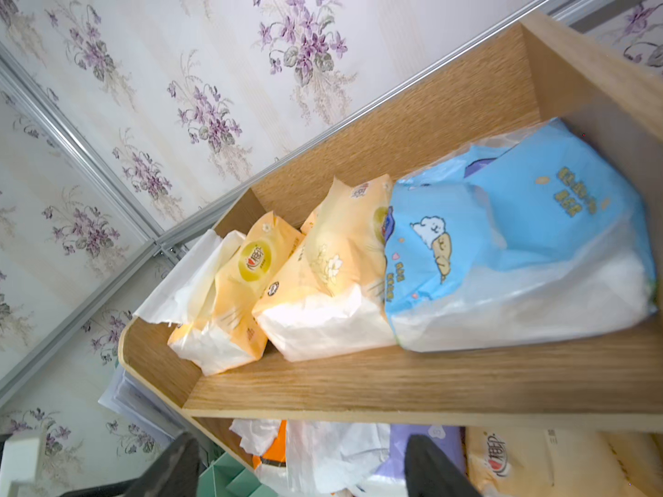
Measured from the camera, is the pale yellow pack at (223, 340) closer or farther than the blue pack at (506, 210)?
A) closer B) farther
B) farther
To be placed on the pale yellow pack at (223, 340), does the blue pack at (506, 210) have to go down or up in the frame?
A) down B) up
A) down
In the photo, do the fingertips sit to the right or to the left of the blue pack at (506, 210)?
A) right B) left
B) left
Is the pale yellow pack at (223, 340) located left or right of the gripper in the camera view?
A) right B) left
B) left
